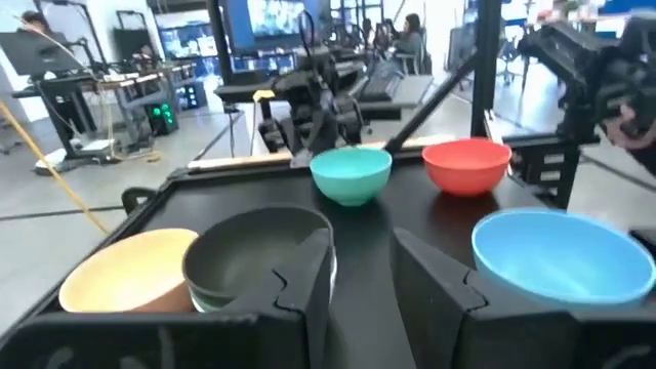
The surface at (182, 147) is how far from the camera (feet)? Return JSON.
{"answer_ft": 14.0}
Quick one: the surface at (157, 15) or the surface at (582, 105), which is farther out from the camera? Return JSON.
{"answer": "surface at (157, 15)"}
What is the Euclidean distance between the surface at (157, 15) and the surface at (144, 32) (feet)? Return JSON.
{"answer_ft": 1.2}
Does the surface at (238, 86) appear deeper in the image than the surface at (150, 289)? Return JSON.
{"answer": true}
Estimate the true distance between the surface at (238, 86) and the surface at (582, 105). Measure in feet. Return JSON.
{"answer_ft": 3.7}
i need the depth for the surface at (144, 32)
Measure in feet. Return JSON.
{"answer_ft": 15.4}
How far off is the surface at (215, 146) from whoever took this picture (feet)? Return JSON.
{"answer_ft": 13.1}
